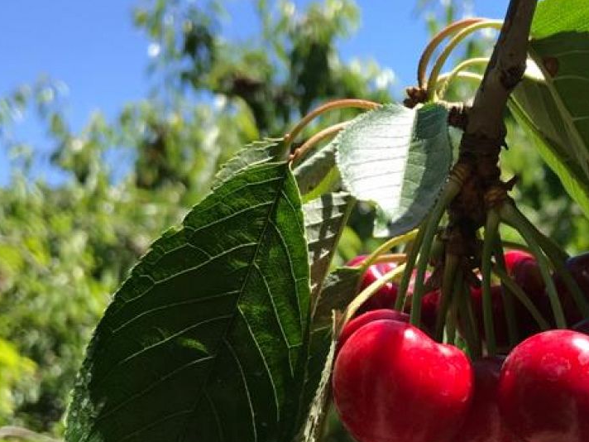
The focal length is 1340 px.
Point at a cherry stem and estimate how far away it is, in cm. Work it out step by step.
Position in the image: (486, 276)
Opposite edges: (487, 354), (491, 208)
Span in the image = sqrt((491 - 487)^2 + (354 - 208)^2) = 146 px
True span: about 2.6 cm
Depth = focal length * true span / span in the image = 1340 * 2.6 / 146 = 23.9 cm
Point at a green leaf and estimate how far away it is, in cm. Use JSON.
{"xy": [191, 390], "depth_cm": 22.4}
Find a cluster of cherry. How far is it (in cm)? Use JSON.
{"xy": [514, 389], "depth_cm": 22.7}
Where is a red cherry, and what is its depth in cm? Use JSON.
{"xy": [577, 402], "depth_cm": 21.5}
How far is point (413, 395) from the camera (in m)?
0.223
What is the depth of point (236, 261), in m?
0.228
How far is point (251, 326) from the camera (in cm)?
22.8
